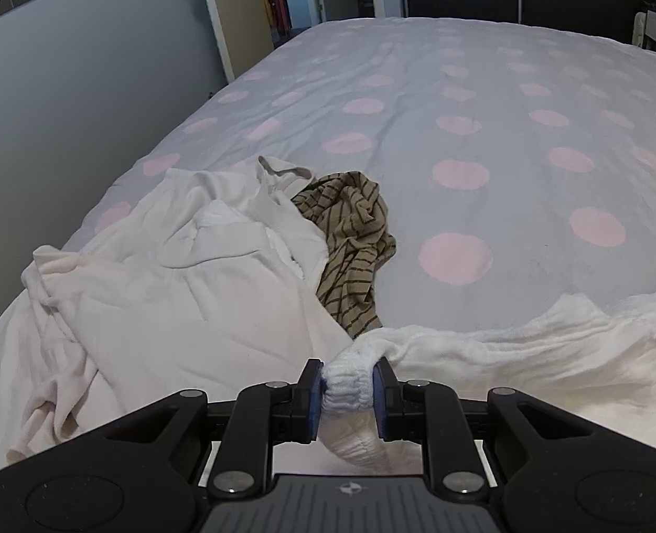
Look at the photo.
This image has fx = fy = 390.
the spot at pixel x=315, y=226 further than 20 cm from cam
Yes
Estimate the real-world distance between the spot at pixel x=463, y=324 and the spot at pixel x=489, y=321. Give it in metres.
0.02 m
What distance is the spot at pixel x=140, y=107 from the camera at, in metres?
Its depth is about 1.49 m.
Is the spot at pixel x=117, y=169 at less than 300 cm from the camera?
Yes
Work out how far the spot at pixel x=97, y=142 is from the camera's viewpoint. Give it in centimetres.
Roughly 133 cm from the viewpoint.
